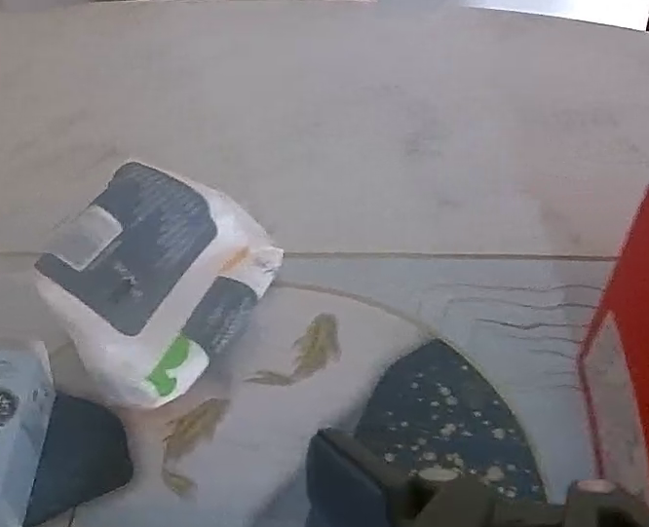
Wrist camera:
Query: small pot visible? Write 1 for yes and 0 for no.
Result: 0
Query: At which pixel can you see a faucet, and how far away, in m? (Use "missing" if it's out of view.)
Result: missing
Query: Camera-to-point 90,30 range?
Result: Approximately 0.552 m.
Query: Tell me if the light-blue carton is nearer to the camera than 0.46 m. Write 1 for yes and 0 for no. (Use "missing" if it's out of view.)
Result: 1
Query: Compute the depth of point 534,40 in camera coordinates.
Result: I'd say 0.565 m.
